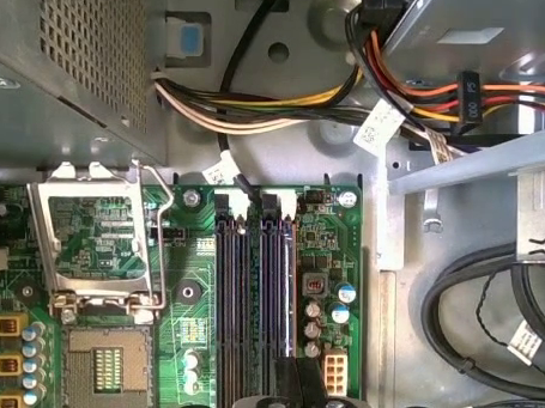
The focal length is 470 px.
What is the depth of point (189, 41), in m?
0.23
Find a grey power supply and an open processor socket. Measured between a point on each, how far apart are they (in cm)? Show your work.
Grey power supply: at (12, 59), depth ~ 8.2 cm
Open processor socket: at (108, 370), depth ~ 22.1 cm
Offset across the image ~ 9.6 cm
Depth offset = 22.1 - 8.2 = 13.9 cm
Total distance = sqrt(offset across the image**2 + depth offset**2) = sqrt(9.6**2 + 13.9**2) = 16.9 cm
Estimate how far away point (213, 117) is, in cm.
21.2
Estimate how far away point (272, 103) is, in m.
0.22
